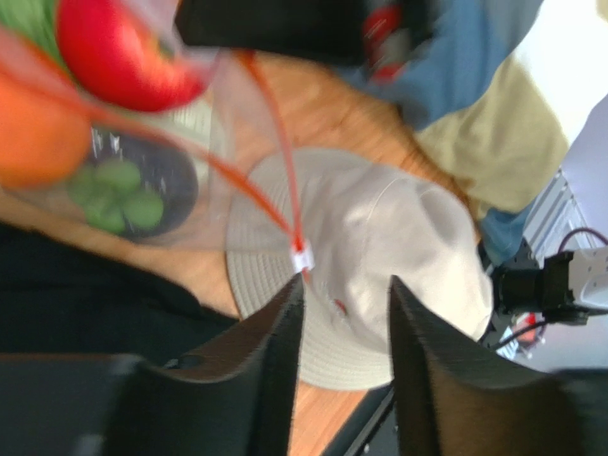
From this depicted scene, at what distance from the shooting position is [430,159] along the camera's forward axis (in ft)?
1.77

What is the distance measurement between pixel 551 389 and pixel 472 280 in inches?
11.49

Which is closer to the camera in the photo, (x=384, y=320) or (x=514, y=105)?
(x=384, y=320)

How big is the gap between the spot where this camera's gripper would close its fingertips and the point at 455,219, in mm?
210

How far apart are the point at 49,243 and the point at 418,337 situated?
296 millimetres

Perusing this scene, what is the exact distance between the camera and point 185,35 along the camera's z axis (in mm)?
158

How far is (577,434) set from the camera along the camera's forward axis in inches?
1.22

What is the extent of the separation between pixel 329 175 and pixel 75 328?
21.8cm

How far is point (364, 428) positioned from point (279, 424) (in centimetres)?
38.2

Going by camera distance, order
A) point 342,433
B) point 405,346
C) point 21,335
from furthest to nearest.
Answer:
point 342,433, point 21,335, point 405,346

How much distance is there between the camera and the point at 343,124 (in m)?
0.47

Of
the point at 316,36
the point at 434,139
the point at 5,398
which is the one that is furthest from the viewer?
the point at 434,139

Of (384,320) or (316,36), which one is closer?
(316,36)

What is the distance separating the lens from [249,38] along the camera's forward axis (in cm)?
14.9

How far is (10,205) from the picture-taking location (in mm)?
306

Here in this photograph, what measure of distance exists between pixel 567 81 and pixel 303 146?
0.32 meters

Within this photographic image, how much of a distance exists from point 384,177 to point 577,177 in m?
0.60

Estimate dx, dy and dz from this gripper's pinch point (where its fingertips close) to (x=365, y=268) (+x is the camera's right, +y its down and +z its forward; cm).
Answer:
(2.9, 0.8, 14.1)

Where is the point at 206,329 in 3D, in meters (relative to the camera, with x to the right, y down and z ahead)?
(-0.075, 0.079, 0.330)

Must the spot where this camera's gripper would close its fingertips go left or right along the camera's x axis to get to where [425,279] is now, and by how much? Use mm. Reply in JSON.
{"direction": "right", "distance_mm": 71}

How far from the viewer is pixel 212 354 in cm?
8.2

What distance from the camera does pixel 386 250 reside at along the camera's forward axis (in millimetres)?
289

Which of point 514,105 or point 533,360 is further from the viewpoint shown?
point 533,360

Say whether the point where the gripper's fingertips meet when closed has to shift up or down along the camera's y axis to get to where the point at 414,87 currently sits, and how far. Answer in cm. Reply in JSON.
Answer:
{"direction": "up", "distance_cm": 17.0}

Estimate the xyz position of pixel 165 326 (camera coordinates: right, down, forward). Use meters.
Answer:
(-0.101, 0.073, 0.316)

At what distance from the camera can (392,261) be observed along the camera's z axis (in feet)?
0.94

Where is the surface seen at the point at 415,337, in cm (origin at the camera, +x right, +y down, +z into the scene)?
(2.5, 2.4, 8.9)
